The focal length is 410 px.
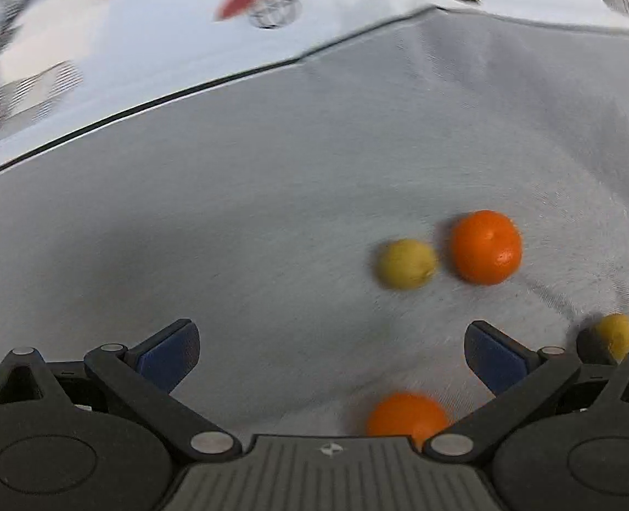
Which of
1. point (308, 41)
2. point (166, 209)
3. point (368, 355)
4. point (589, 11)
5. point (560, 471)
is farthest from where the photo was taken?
point (589, 11)

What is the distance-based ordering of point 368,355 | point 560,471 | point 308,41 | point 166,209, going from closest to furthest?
point 560,471 → point 368,355 → point 166,209 → point 308,41

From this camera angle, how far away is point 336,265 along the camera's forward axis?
195mm

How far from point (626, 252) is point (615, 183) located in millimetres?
46

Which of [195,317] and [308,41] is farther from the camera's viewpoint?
[308,41]

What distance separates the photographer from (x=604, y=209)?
19.9 cm

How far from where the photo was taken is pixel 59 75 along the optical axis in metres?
0.232

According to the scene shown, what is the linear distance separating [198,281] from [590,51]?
0.323m

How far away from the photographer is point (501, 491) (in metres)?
0.046

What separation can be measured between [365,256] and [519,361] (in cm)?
10.5

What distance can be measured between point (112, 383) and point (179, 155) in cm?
16.2

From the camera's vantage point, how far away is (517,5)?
0.241m

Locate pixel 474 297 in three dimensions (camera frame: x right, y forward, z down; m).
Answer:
(0.078, 0.189, 0.021)

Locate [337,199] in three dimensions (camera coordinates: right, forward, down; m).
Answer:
(0.012, 0.204, -0.028)

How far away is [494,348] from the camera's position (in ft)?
0.385

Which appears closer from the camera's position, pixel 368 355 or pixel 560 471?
pixel 560 471

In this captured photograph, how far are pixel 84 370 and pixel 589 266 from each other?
0.234 metres

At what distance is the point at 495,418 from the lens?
0.065 meters

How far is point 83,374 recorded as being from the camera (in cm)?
8.7

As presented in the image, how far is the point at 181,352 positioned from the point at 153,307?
70 millimetres

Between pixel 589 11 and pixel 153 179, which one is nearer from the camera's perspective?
pixel 153 179

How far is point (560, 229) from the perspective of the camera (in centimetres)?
19.7

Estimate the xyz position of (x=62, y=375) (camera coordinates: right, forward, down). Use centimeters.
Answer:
(-6.3, 8.5, 3.1)
